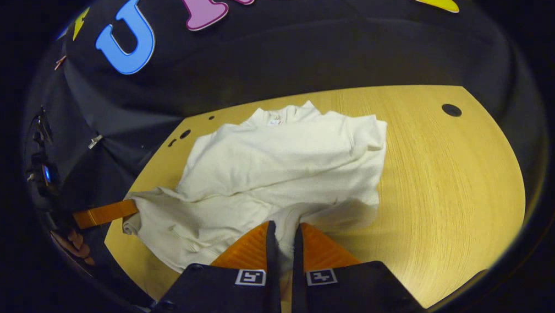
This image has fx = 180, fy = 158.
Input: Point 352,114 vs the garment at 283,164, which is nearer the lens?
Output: garment at 283,164
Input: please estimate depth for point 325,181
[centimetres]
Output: 26.8
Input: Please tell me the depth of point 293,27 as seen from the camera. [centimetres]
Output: 28.8
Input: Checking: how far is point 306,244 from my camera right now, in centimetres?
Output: 10.4
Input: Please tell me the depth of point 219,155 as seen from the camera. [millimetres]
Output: 352
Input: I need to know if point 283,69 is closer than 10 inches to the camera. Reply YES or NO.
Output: NO.
